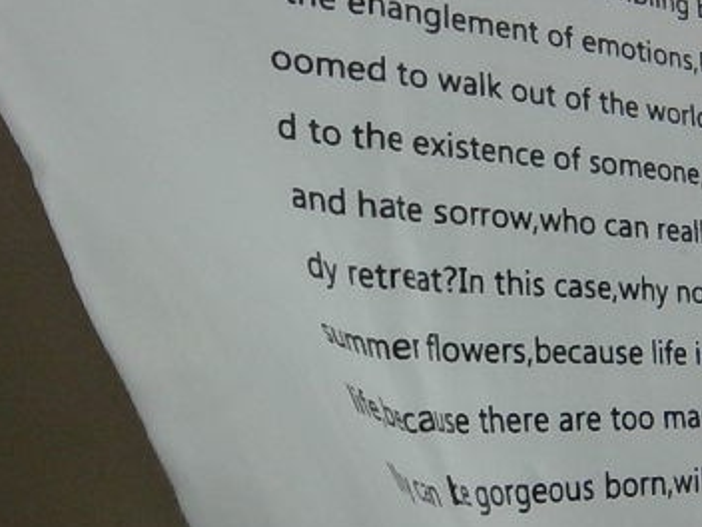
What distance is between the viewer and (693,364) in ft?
1.122

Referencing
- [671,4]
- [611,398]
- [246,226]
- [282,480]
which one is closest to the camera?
[282,480]

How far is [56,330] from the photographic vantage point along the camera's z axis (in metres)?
0.252

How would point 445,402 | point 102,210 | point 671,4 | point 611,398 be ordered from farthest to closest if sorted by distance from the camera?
point 671,4, point 611,398, point 445,402, point 102,210

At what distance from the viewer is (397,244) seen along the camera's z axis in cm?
29.7

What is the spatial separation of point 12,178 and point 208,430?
0.098 m

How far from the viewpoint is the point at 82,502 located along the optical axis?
24.9 centimetres

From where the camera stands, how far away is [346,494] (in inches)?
7.99

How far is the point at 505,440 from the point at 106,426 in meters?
0.128

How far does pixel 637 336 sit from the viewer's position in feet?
1.093

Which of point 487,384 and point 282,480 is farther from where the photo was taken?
point 487,384

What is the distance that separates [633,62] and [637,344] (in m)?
0.105

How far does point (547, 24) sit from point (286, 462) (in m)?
0.204

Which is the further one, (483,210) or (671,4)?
(671,4)

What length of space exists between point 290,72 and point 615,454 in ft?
0.557

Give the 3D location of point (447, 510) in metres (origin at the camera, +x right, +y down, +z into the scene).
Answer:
(0.030, 0.077, 0.290)

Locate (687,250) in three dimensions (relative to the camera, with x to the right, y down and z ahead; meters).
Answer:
(0.125, -0.005, 0.348)

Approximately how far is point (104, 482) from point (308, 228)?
3.72 inches

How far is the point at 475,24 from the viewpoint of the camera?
1.055 feet

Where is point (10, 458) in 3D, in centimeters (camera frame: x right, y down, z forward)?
(-8.9, 5.1, 24.3)

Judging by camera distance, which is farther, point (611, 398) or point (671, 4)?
point (671, 4)

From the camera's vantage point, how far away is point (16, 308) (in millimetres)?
248

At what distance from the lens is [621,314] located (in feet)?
1.087
